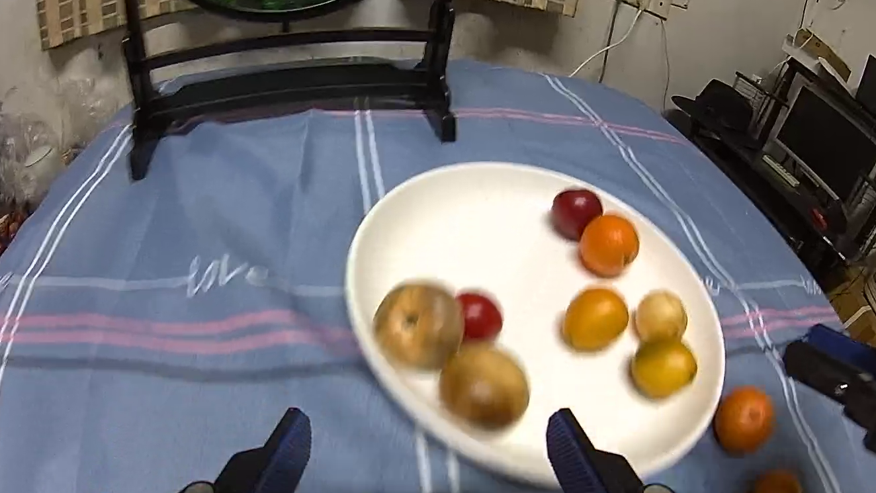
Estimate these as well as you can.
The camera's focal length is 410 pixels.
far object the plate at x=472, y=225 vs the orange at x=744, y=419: the plate
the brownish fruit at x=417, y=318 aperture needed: 2 inches
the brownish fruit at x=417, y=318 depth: 8 inches
